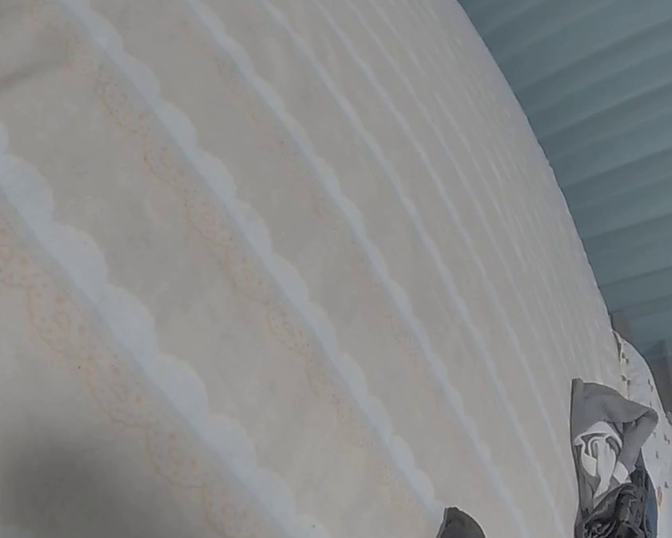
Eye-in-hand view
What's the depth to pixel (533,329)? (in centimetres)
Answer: 47.6 centimetres
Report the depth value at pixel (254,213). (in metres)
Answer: 0.193 metres
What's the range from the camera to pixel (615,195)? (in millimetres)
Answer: 1394 millimetres
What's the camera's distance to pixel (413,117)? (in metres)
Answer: 0.395 metres
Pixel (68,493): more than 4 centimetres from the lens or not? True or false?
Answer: true
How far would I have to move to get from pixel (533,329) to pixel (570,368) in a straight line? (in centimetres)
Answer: 19.0 centimetres
